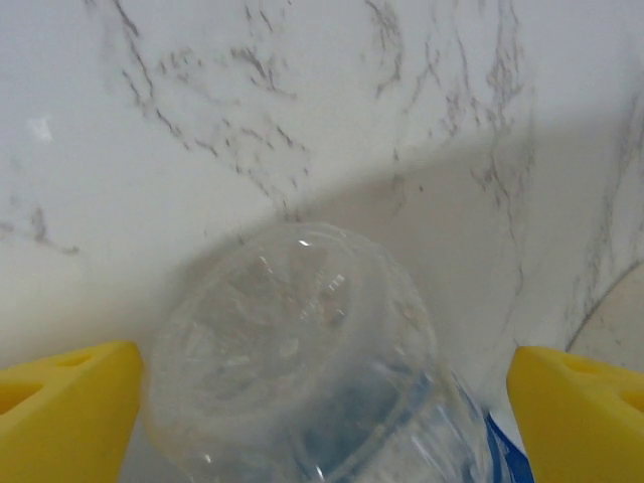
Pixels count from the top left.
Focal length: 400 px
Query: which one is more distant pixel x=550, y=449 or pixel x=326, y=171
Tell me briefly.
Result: Pixel x=326, y=171 is further away.
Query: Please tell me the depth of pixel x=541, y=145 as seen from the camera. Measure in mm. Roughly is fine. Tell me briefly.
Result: I'd say 169 mm.
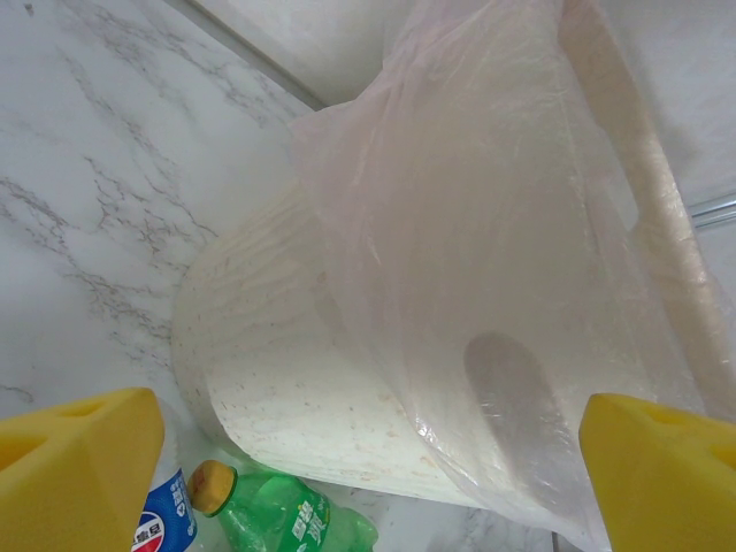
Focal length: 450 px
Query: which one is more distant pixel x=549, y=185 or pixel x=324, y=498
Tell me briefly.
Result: Pixel x=324, y=498 is further away.
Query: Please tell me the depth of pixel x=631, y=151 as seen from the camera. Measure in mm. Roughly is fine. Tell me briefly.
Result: I'd say 311 mm.
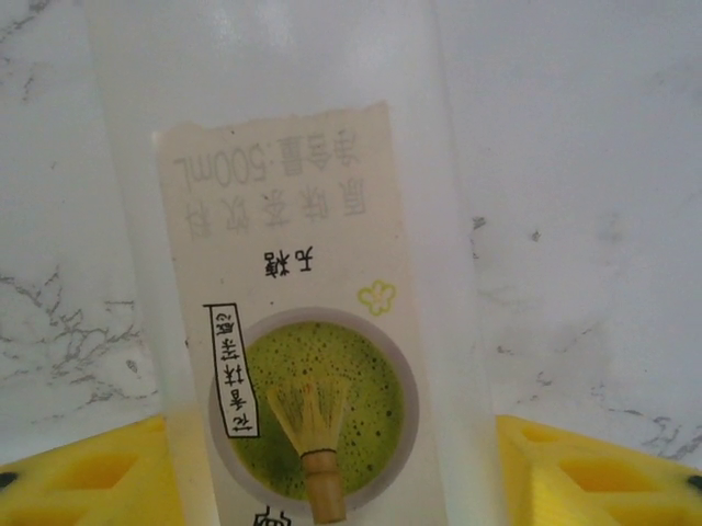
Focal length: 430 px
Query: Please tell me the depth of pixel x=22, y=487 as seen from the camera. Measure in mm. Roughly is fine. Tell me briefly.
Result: I'd say 61 mm.
